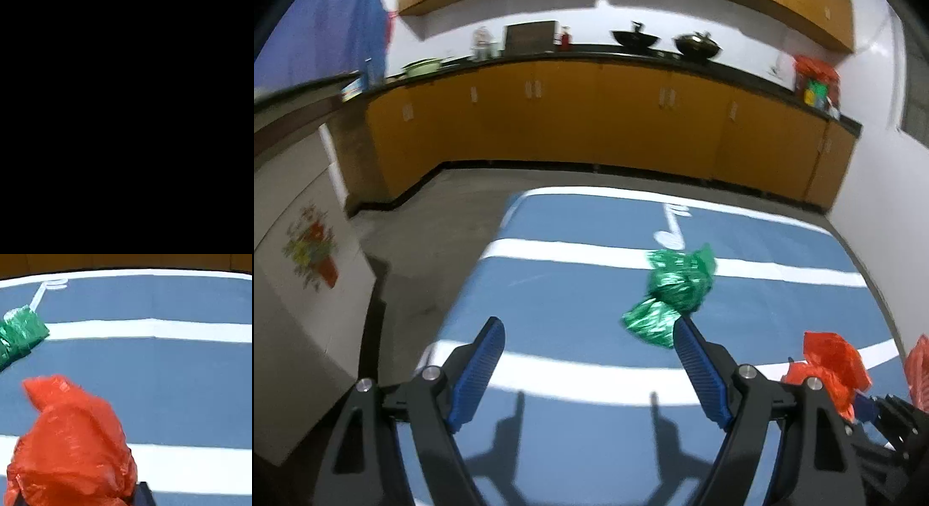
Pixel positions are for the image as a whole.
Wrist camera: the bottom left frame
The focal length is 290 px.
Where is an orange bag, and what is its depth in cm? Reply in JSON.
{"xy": [74, 490], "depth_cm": 9.1}
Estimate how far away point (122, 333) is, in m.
0.229
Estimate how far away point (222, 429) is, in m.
0.153
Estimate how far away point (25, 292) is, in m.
0.322
